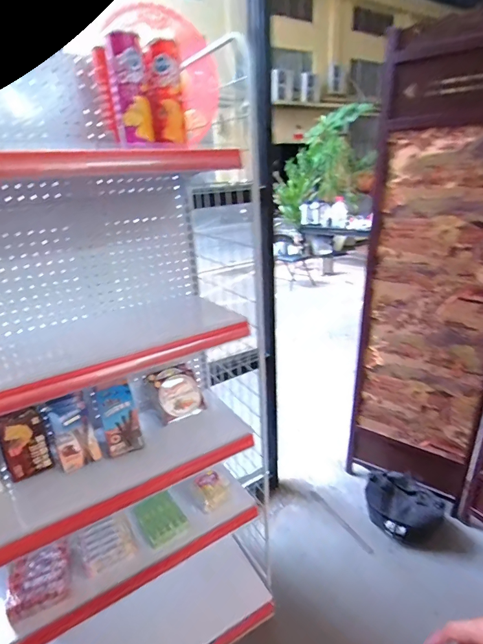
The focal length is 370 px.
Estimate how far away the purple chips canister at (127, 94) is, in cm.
72.4
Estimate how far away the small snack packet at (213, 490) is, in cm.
109.7
